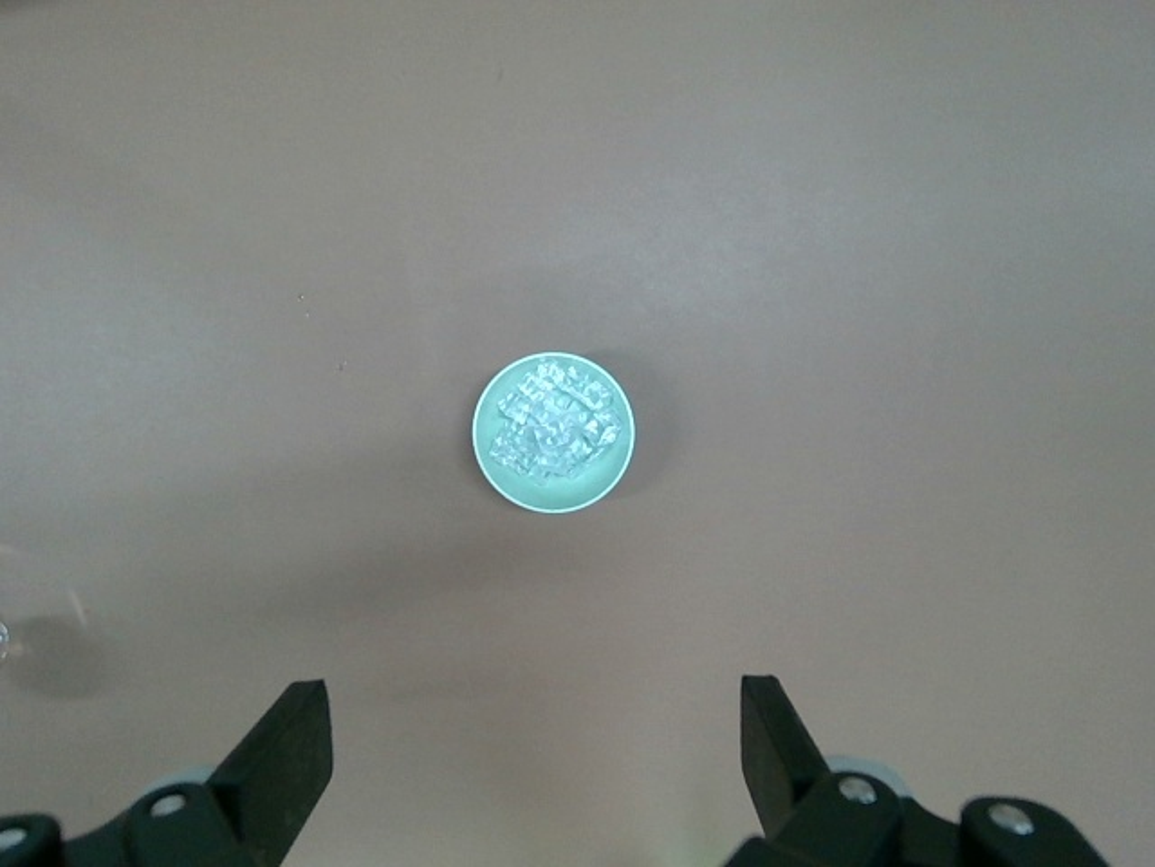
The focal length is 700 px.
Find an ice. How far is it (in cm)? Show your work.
Location: (553, 428)
Edges: (511, 468), (598, 381)
Size in pixels = √((598 - 511)² + (468 - 381)²) = 123 px
Actual size ≈ 10.6 cm
Depth = focal length × actual size / size in pixels = 700 × 10.6 / 123 = 60.3 cm
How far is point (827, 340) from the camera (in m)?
0.62
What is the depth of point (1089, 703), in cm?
66.1
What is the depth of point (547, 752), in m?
0.67
